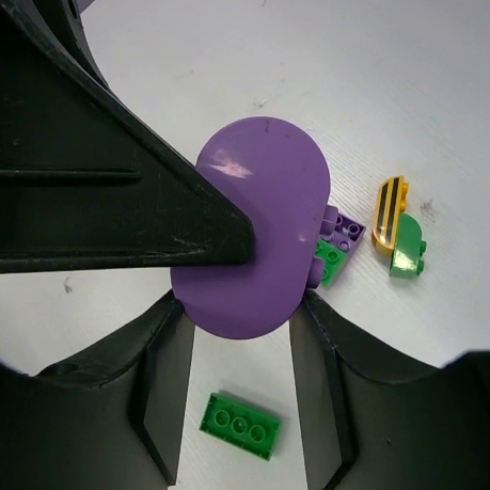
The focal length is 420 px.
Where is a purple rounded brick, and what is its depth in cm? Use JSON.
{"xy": [262, 161], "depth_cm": 11.5}
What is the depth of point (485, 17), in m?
0.392
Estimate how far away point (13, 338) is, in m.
0.431
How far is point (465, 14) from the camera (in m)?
0.398
